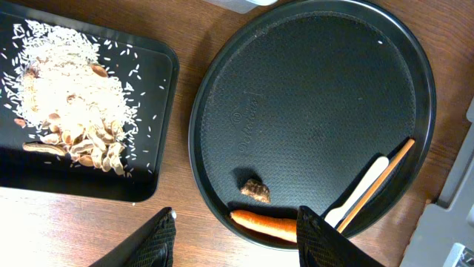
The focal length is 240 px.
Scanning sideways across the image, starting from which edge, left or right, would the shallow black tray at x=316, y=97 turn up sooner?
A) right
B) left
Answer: A
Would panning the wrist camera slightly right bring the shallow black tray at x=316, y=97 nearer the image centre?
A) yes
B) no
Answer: A
